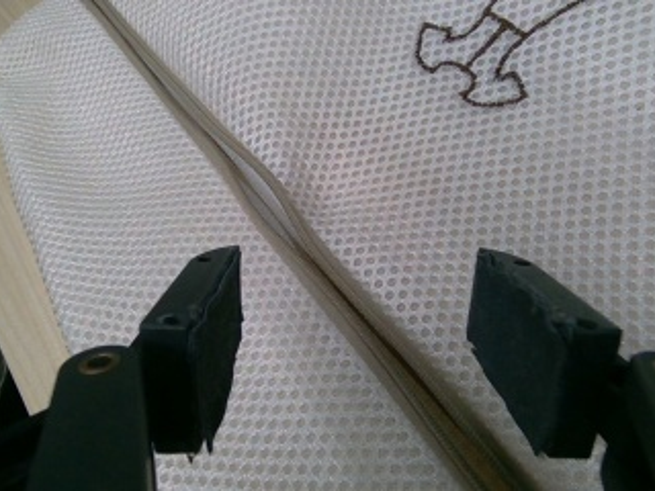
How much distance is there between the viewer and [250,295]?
15.1 cm

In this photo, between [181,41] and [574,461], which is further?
[181,41]

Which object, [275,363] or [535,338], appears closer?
[535,338]

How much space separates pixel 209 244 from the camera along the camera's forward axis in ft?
0.53

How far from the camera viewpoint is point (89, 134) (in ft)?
0.65

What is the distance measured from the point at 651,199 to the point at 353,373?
0.330 feet

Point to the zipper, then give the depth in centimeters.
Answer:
[289,228], 15.5 centimeters

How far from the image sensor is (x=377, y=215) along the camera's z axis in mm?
149

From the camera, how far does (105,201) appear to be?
0.593 ft

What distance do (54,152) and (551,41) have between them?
0.21 metres

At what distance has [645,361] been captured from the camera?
65mm

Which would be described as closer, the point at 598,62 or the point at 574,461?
the point at 574,461

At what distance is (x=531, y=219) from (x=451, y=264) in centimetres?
2.8

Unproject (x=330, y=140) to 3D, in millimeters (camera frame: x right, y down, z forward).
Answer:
(1, -38, 160)

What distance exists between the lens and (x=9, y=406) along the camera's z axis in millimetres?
272

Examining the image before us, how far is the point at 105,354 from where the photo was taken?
0.07m

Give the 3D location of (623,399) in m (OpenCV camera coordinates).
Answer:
(0.042, 0.022, 0.064)
